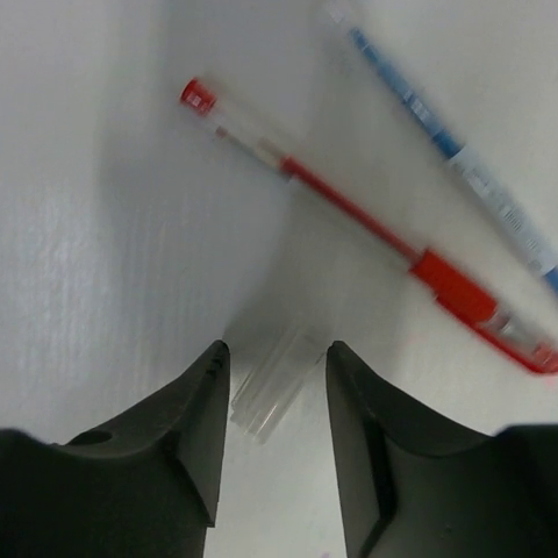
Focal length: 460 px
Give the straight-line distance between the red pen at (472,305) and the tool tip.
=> 6.4 cm
